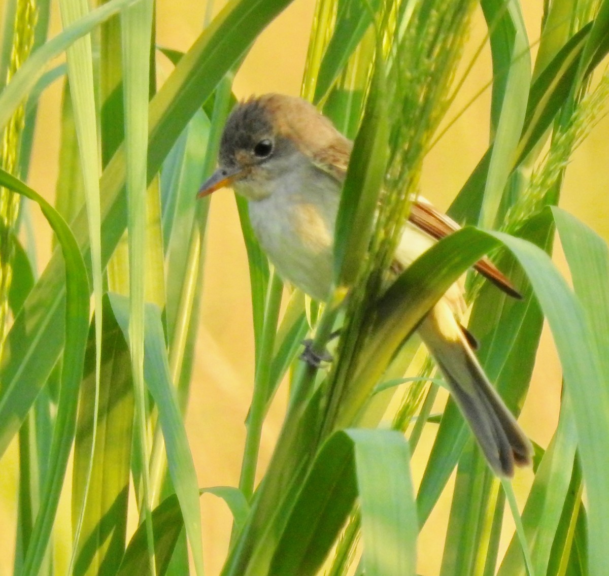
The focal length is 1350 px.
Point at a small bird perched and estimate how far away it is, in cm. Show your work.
Position in the image: (304, 243)
Opposite edges: (234, 109), (530, 462)
Apparent span = sqrt((530 - 234)**2 + (462 - 109)**2) = 461 px
Actual span ~ 14.6 cm
Depth = focal length * actual span / apparent span = 1350 * 14.6 / 461 = 42.8 cm
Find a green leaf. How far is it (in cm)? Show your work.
Position in the image: (497, 361)
Opposite edges: (422, 524), (548, 215)
Apparent span = sqrt((548 - 422)**2 + (524 - 215)**2) = 334 px
Actual span ~ 9.0 cm
Depth = focal length * actual span / apparent span = 1350 * 9.0 / 334 = 36.4 cm
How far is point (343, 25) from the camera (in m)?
0.361
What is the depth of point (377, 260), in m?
0.288
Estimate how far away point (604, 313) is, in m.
0.262
